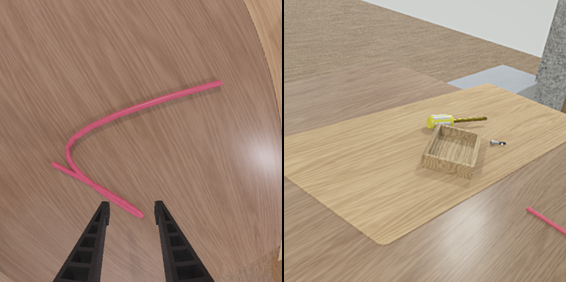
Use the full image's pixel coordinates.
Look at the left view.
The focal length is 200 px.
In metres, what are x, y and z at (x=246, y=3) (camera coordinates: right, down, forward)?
(0.120, -0.150, 0.157)

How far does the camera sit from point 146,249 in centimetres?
26.8

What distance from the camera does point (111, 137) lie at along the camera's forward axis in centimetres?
20.4

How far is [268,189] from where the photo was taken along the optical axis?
0.798ft

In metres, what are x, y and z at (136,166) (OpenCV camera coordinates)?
(-0.005, 0.028, 0.217)

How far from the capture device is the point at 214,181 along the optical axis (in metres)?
0.230

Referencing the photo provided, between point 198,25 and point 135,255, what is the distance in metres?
0.321

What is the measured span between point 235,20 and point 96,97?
172mm

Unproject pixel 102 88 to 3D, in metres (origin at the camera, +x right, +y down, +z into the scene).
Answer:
(-0.038, -0.051, 0.186)

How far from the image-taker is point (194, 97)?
0.635 ft

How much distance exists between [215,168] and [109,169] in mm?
125

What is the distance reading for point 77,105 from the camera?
0.190 m

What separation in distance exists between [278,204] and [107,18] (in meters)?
0.355

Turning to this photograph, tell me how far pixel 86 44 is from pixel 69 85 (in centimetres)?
4.4

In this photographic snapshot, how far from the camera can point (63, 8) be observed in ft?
0.504

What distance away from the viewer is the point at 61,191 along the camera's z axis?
22.4 centimetres

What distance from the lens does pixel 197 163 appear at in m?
0.220
